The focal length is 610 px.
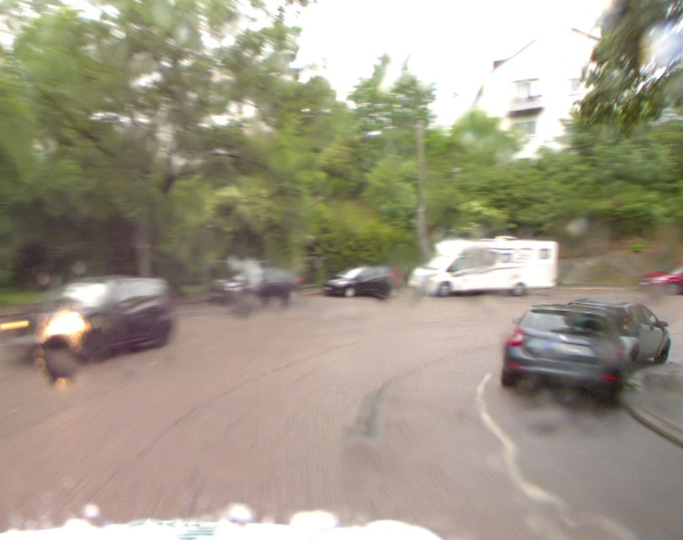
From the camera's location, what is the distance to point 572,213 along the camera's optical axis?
136ft

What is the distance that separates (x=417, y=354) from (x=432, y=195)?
28.7 metres

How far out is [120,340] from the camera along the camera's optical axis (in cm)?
1097

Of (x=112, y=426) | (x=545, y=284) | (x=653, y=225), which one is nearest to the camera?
(x=112, y=426)

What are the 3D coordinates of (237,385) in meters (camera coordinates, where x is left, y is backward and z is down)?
(1.55, -8.87, 1.69)

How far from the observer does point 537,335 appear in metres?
10.9

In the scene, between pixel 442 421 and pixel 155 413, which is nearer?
pixel 155 413

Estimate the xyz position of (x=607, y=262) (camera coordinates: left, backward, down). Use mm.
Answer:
(-14767, -41863, -311)

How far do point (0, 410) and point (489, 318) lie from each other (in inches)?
810

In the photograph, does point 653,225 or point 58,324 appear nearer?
point 58,324

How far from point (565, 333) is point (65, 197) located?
22279 millimetres

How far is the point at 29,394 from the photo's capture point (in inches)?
280

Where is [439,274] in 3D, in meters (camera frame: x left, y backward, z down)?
(-4.33, -32.53, 0.24)

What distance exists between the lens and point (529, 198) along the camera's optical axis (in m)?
42.7

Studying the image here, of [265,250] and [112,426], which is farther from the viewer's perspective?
[265,250]

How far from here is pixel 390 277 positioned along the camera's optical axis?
30.8 metres

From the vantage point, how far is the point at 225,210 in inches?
1274

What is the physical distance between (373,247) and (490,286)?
20.5 feet

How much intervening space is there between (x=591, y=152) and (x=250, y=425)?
145 feet

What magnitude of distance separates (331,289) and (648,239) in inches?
891

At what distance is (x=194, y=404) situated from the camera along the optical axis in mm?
7358

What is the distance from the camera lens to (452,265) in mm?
32752

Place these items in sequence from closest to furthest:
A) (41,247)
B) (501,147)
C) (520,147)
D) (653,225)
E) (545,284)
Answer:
(41,247) < (545,284) < (653,225) < (501,147) < (520,147)
